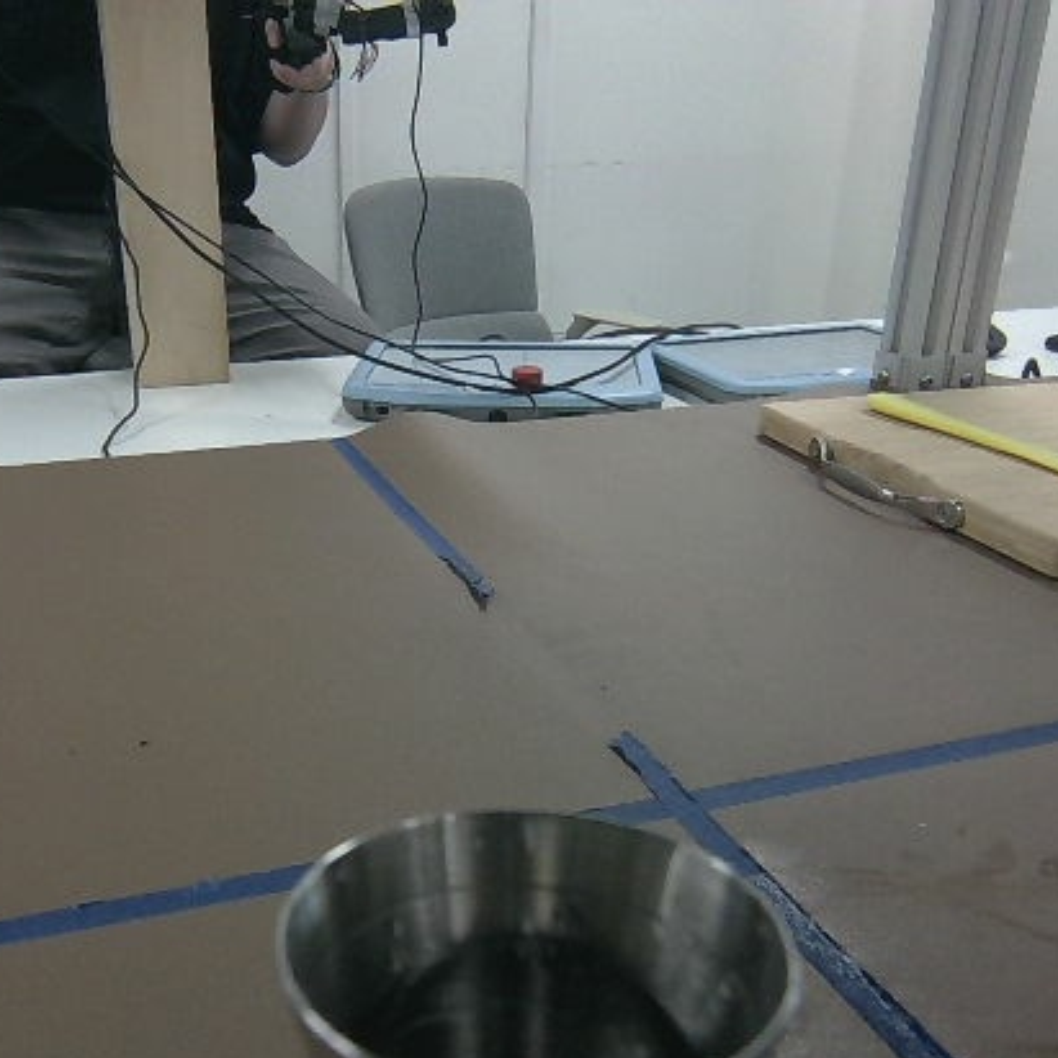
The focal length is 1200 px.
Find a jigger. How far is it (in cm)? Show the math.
Position in the image: (544, 1005)
Opposite edges: (302, 1023), (786, 1023)
Apparent span = 786 − 302 = 484 px
Actual span ≈ 6.5 cm
Distance from the camera = focal length × actual span / apparent span = 1200 × 6.5 / 484 = 16.1 cm
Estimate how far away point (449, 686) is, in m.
0.415
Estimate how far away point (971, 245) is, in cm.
73.4
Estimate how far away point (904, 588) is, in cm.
49.2
